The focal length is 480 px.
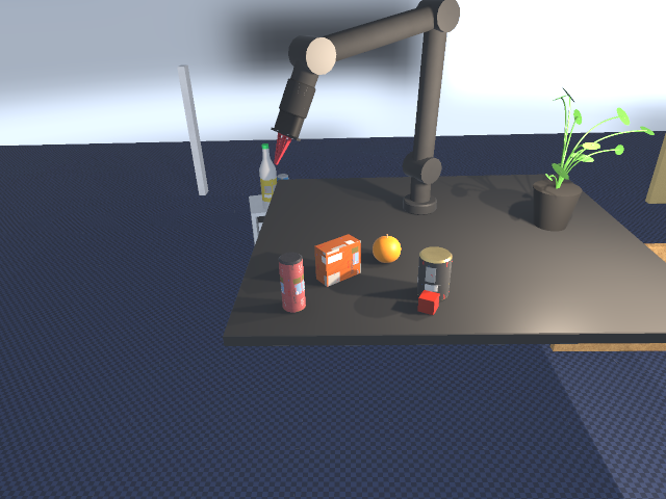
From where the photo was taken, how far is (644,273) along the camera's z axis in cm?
120.5

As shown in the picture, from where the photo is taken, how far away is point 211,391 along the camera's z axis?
2096 mm

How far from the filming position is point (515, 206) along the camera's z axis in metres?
1.59

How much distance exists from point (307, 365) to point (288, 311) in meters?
1.19

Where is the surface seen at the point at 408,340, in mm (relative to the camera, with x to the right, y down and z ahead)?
(161, 194, 1030)

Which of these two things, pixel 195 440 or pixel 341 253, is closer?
pixel 341 253

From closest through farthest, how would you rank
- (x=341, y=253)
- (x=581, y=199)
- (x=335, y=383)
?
1. (x=341, y=253)
2. (x=581, y=199)
3. (x=335, y=383)

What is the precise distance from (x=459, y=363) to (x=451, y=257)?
4.142 feet

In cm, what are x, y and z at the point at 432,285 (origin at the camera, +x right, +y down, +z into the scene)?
(22.6, 8.2, 110.1)

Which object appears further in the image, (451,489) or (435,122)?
(451,489)

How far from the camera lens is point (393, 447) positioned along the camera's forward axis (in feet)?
5.95

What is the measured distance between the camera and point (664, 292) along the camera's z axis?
1.13 metres

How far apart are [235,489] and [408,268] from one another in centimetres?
103.8

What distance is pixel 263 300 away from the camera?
1149 millimetres

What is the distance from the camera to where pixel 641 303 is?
109.8 cm

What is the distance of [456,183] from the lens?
1.79m

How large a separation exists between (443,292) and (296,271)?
346 mm

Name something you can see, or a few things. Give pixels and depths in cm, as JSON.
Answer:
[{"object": "block", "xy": [428, 301], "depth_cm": 107.0}, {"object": "box", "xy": [337, 260], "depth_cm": 118.0}, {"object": "can", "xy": [434, 271], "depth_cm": 108.3}]
